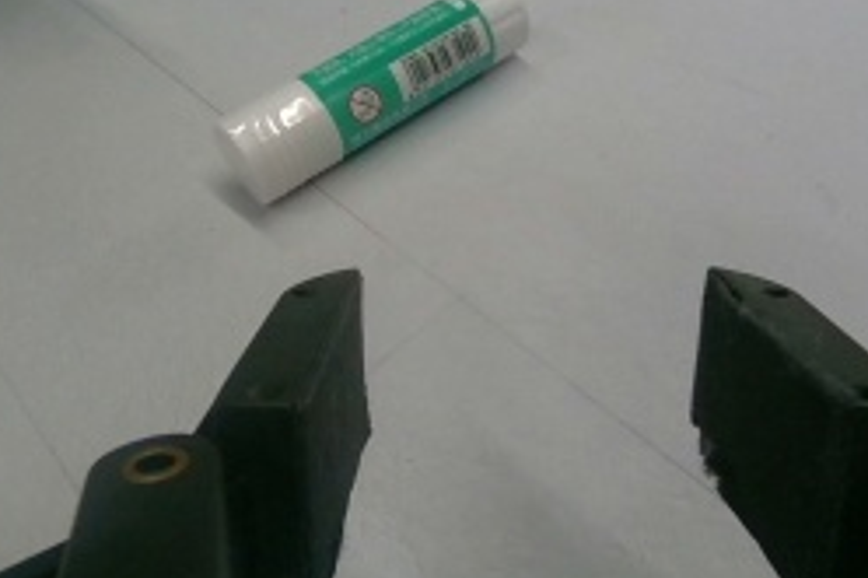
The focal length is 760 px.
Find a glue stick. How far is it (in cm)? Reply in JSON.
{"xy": [323, 117], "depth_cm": 20.1}
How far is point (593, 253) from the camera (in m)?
0.189
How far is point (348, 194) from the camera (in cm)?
21.1
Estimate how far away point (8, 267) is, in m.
0.209
